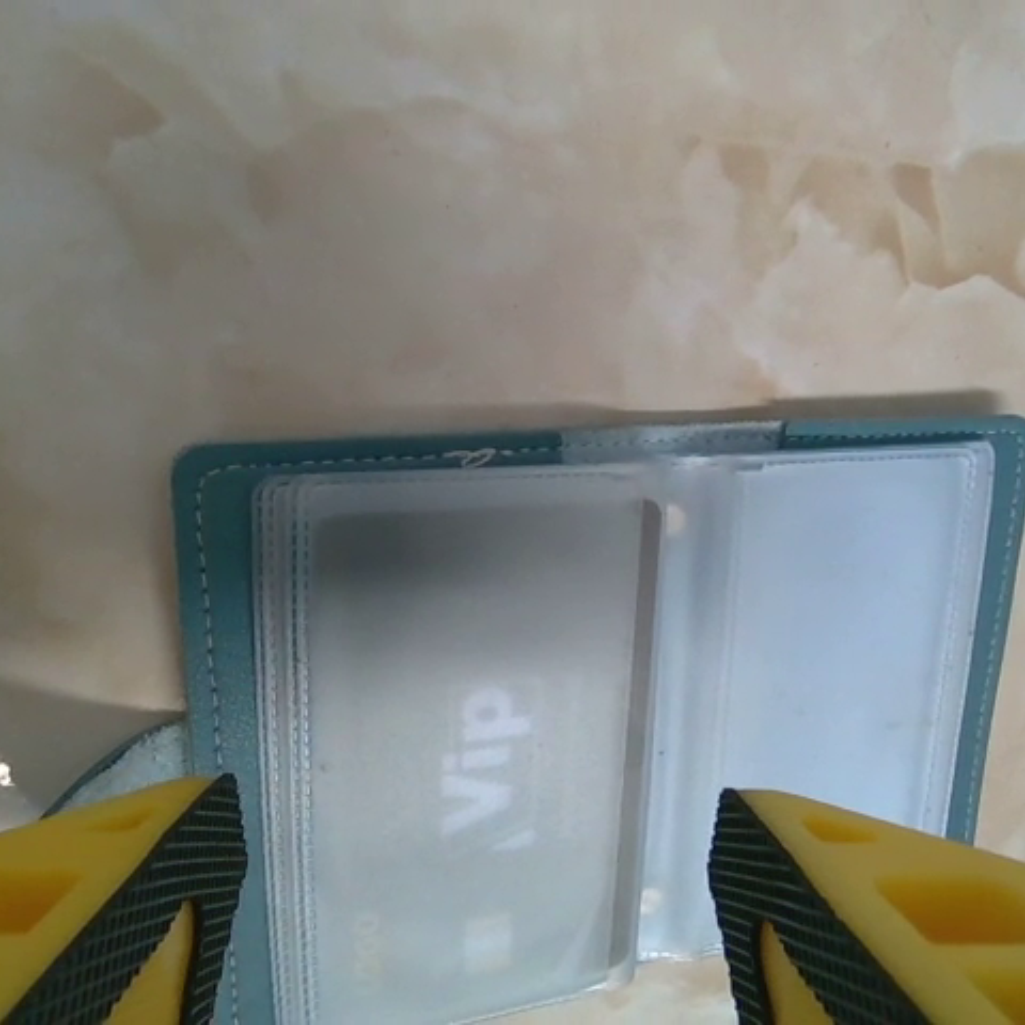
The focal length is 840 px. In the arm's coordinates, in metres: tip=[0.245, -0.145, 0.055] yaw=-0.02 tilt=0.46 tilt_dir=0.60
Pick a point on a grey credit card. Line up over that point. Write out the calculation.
Grey credit card: pixel (479, 639)
Spot straight below the gripper: (392, 708)
Offset right in the picture ≈ 0.013 m
Offset up in the picture ≈ 0.009 m
Picture right, in the arm's axes = (cos(yaw), sin(yaw)) = (cos(-0.02), sin(-0.02)) = (1.000, -0.020)
Picture up, in the arm's axes = (-sin(yaw), cos(yaw)) = (0.020, 1.000)
Move = offset right * picture right + offset up * picture up = 0.013 * (1.000, -0.020) + 0.009 * (0.020, 1.000) = (0.013, 0.009) m
New position = tip + move = (0.245, -0.145) + (0.013, 0.009) = (0.258, -0.136) m
Length of the move = sqrt(0.013^2 + 0.009^2) = 0.016 m
Lined up already (within 0.02 m)? 0.016 < 0.02, so yes
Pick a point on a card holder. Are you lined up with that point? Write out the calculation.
Card holder: pixel (522, 667)
Spot straight below the gripper: (392, 708)
Offset right in the picture ≈ 0.020 m
Offset up in the picture ≈ 0.004 m
Picture right, in the arm's axes = (cos(yaw), sin(yaw)) = (cos(-0.02), sin(-0.02)) = (1.000, -0.020)
Picture up, in the arm's axes = (-sin(yaw), cos(yaw)) = (0.020, 1.000)
Move = offset right * picture right + offset up * picture up = 0.020 * (1.000, -0.020) + 0.004 * (0.020, 1.000) = (0.020, 0.004) m
New position = tip + move = (0.245, -0.145) + (0.020, 0.004) = (0.265, -0.141) m
Length of the move = sqrt(0.020^2 + 0.004^2) = 0.02040 m
Lined up (within 0.02 m)? 0.02040 >= 0.02, so no
